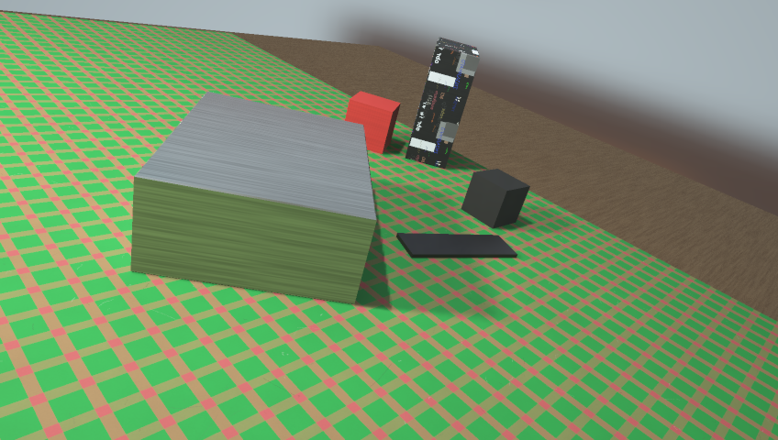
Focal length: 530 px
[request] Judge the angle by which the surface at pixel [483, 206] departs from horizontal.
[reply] 90°
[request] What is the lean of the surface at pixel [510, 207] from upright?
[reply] 0°
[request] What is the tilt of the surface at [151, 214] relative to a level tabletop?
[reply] 90°
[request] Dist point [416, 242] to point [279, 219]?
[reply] 6 inches
